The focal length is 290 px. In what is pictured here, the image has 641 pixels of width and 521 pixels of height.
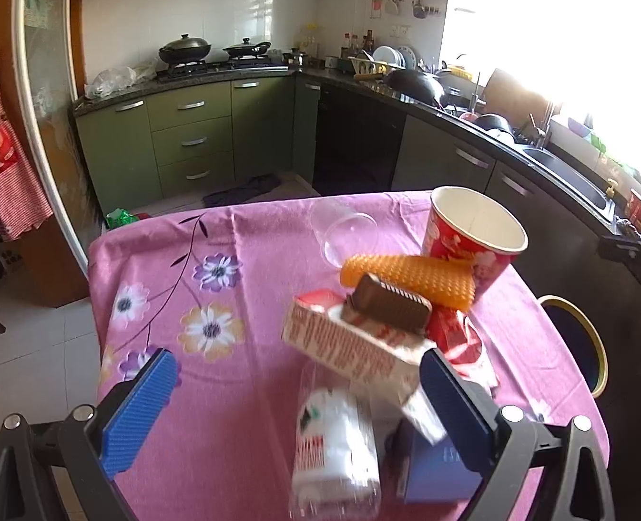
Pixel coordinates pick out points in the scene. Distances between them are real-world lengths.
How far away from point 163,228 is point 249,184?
156.5 cm

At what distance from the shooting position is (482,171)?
794 millimetres

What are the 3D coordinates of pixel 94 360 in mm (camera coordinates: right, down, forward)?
(-903, 400, 867)

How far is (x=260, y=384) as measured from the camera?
0.822 ft

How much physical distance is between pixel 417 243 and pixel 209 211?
31.0cm

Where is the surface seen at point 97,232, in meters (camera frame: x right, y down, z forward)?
(-1.217, -0.167, 1.271)

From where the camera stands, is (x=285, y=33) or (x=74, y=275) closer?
(x=74, y=275)

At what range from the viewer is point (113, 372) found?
228 mm

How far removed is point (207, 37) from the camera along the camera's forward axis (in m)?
1.41

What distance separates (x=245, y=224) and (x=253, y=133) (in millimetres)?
1436

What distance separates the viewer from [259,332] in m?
0.29

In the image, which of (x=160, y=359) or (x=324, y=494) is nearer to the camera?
(x=160, y=359)

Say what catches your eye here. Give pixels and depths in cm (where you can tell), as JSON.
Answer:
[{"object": "orange foam net", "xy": [410, 274]}, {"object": "clear cup", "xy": [345, 236]}, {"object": "blue box", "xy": [435, 472], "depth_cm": 15.8}, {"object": "red wrapper", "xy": [452, 333], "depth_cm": 25.1}, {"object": "brown tray", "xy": [389, 302], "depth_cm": 21.8}, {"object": "pink flowered tablecloth", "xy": [204, 434], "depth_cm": 20.6}]

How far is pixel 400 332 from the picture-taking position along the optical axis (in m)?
0.21

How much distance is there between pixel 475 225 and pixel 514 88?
1.16 m

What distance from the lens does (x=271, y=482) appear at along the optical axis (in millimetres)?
185

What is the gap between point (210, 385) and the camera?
0.24 m

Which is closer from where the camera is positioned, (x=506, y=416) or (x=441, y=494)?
(x=506, y=416)
